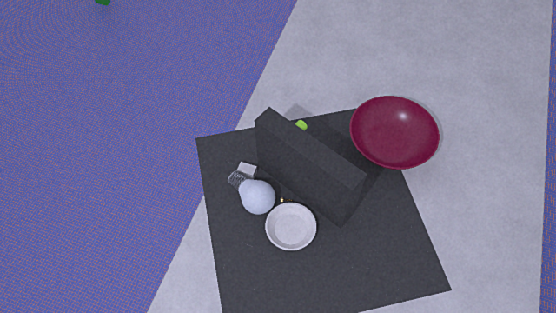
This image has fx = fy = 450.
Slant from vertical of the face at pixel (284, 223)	90°
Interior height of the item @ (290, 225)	1.3 cm
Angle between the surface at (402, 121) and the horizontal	34°
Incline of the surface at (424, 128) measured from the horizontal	50°
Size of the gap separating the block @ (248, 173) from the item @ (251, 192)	0.7 cm
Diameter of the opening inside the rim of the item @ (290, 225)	7.6 cm
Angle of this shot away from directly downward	31°
